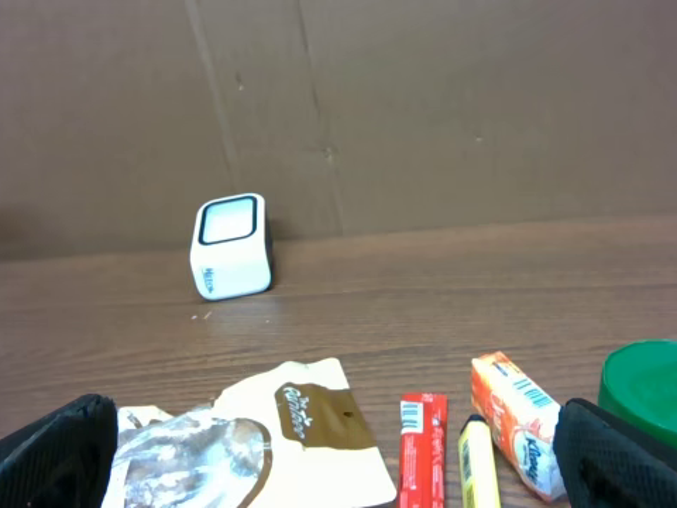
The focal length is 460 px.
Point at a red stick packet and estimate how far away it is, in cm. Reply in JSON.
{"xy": [422, 407], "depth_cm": 33.0}
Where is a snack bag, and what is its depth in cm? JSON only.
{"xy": [514, 402], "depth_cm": 26.5}
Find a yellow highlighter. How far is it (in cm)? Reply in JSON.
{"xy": [476, 443], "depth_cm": 27.6}
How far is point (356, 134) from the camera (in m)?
0.59
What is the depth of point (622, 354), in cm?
23.7
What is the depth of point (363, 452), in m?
0.30
